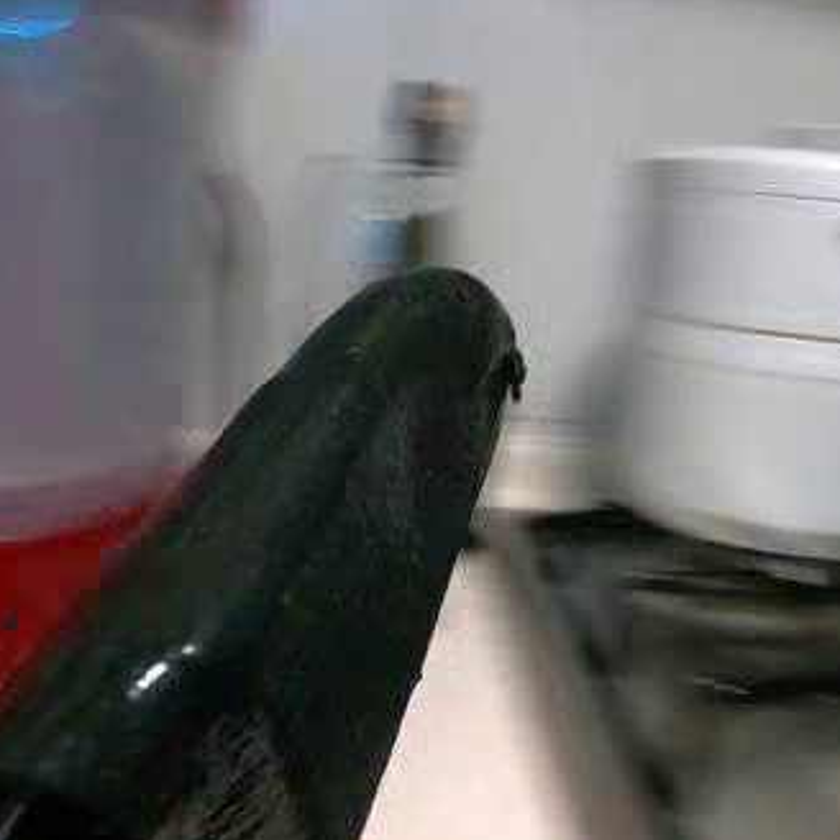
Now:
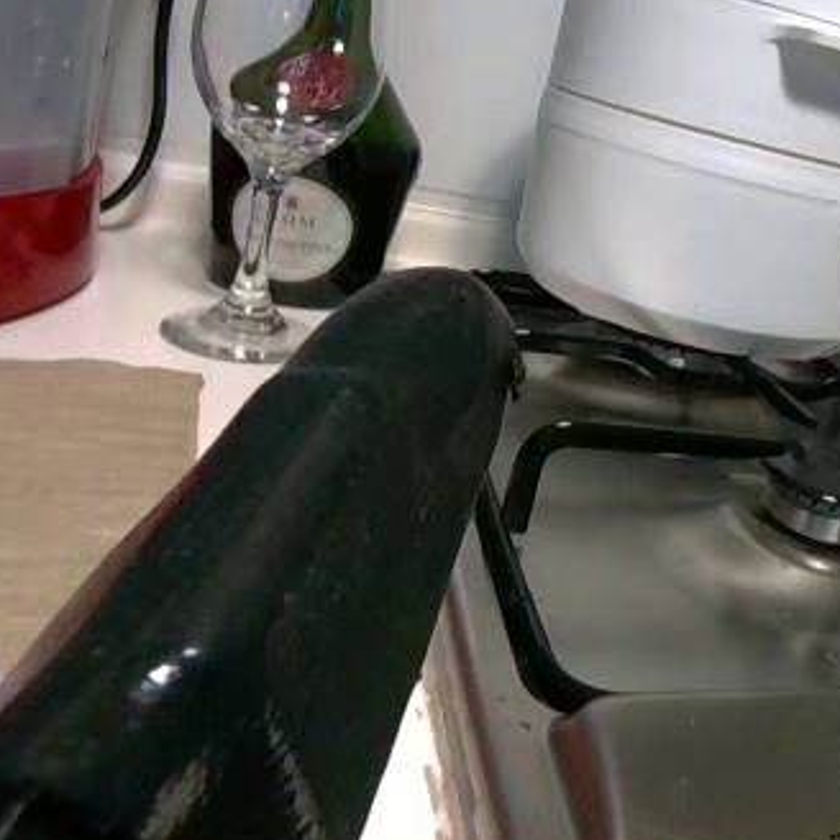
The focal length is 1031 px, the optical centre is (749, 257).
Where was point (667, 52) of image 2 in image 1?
[743, 261]
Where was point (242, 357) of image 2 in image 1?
hidden
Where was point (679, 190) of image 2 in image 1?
[777, 399]
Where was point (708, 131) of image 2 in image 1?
[797, 335]
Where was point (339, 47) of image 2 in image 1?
hidden
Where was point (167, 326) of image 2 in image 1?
hidden
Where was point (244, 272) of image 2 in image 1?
hidden
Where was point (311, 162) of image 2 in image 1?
hidden
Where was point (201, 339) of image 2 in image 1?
hidden
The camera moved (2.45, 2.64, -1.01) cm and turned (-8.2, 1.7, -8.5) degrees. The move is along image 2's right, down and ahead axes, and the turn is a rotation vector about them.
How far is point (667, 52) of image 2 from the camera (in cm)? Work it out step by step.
Same point in image 1: (743, 261)
Lens distortion: small
Corrected for the turn = (743, 261) rotated by (8.2, -1.7, 8.5) degrees = (723, 110)
Parallax in y = 110 - 52 = 58 px
Pixels from centre = 110 - 257 = -147 px
Depth = (focal length × move down - pixels from centre × move ahead) / parallax = (1031 × 2.64 - (-147) × (-1.01)) / 58 = (2721.84 - 148.47) / 58 = 2573.37 / 58 = 44.4 cm
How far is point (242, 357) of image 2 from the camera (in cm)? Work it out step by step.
Same point in image 1: hidden, so can't triangulate
Depth ≈ 42.5 cm
